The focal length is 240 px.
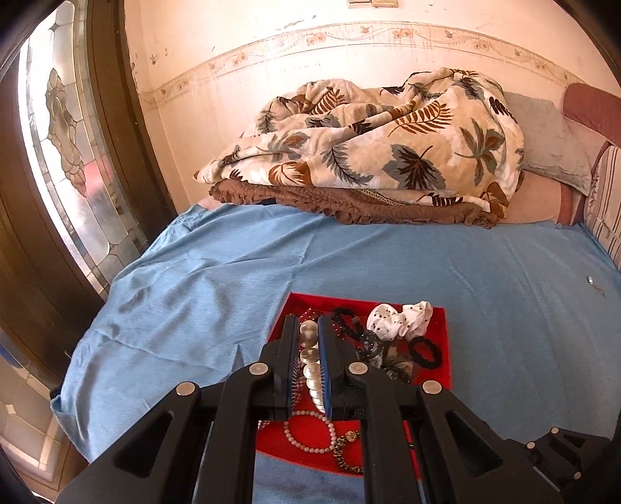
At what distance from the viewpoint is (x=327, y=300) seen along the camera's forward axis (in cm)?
35.1

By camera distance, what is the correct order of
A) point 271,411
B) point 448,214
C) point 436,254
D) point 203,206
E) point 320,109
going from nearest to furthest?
point 271,411
point 436,254
point 448,214
point 320,109
point 203,206

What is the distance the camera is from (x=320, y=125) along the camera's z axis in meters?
0.603

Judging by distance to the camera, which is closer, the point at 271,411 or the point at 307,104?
the point at 271,411

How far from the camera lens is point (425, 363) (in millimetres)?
245

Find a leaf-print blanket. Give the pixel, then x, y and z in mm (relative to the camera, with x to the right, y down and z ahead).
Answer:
[369,151], at (135, -243, 482)

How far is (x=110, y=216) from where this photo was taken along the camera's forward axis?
2.345 ft

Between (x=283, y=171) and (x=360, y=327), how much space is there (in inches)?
15.79

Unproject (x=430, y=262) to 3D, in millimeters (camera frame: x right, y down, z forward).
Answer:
(237, 4, 422)

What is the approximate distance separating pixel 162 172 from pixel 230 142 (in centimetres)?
39.1

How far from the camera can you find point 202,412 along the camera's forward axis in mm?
63

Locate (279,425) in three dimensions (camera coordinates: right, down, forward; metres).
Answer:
(-0.035, 0.195, 0.232)

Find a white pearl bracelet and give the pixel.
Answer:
(311,361)

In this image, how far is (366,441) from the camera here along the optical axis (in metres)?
0.053

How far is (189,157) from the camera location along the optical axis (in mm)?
968

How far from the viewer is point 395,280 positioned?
0.403 meters

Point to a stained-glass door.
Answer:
[66, 155]

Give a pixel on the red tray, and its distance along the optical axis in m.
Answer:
(444, 372), 0.235 m

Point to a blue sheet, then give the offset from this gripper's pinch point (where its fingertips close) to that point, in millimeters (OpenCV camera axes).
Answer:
(388,256), offset (159, -43, 325)

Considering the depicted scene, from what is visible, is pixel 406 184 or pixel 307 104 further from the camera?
pixel 307 104

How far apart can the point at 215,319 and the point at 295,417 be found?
21.8 centimetres

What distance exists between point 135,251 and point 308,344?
1074 mm
